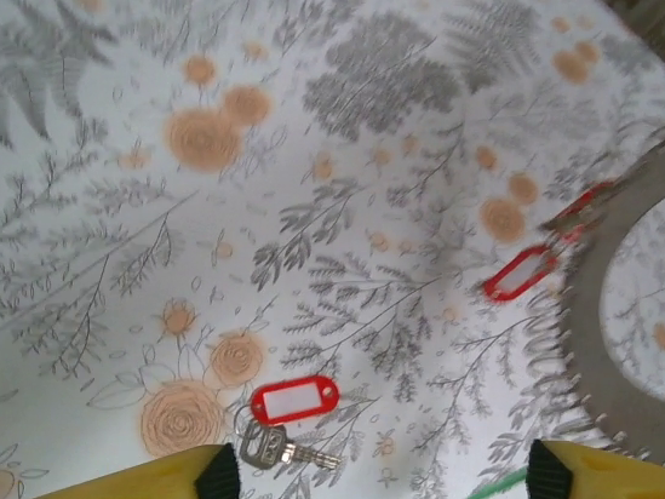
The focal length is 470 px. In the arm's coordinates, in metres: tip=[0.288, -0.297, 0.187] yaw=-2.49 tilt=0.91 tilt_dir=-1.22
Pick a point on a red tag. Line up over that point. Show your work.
Red tag: at (293, 399)
Going straight down, the gripper lands at: (267, 483)
Gap right in the image ≈ 0.011 m
Gap up in the image ≈ 0.043 m
Image right, in the arm's axes = (cos(yaw), sin(yaw)) = (cos(-2.49), sin(-2.49)) = (-0.795, -0.606)
Image up, in the arm's axes = (-sin(yaw), cos(yaw)) = (0.606, -0.795)
Move = gap right * image right + gap up * image up = 0.011 * (-0.795, -0.606) + 0.043 * (0.606, -0.795) = (0.017, -0.041) m
New position = tip + move = (0.288, -0.297) + (0.017, -0.041) = (0.305, -0.338) m
Distance to move = sqrt(0.017^2 + (-0.041)^2) = 0.044 m
Lined up before the move (within 0.02 m)? 0.044 >= 0.02, so no
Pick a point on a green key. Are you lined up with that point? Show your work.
Green key: at (494, 487)
Going straight down, the gripper lands at: (267, 483)
Gap right in the image ≈ 0.136 m
Gap up in the image ≈ -0.003 m
Image right, in the arm's axes = (cos(yaw), sin(yaw)) = (cos(-2.49), sin(-2.49)) = (-0.795, -0.606)
Image up, in the arm's axes = (-sin(yaw), cos(yaw)) = (0.606, -0.795)
Move = gap right * image right + gap up * image up = 0.136 * (-0.795, -0.606) + (-0.003) * (0.606, -0.795) = (-0.110, -0.080) m
New position = tip + move = (0.288, -0.297) + (-0.110, -0.080) = (0.178, -0.377) m
Distance to move = sqrt((-0.110)^2 + (-0.080)^2) = 0.136 m
Lined up (within 0.02 m)? 0.136 >= 0.02, so no
